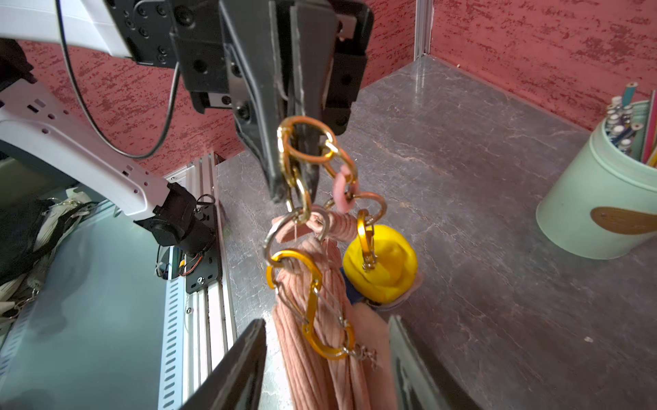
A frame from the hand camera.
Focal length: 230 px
Q1. Say the depth of the green pencil cup @ column 596, row 199.
A1. ~10.3 in.

Q2. How distant is the green pencil cup @ column 596, row 199 from the point at column 182, row 40?
A2. ~16.2 in.

Q3. How far does the camera sit from the point at column 199, row 86?
A3. ~5.0 in.

Q4. What's the range from the camera to the point at column 520, row 102?
A4. ~19.6 in.

Q5. Quick one: depth of the point at column 236, row 224?
A5. ~20.2 in.

Q6. Please determine how far apart the point at column 490, row 259 and the point at column 236, row 224 are.
A6. ~18.7 in.

Q7. what is distance of the point at column 515, row 84 to the camera
A7. ~20.8 in.

Q8. How far away does the point at column 490, row 259 sit from the point where this was shot?
A8. ~13.5 in.

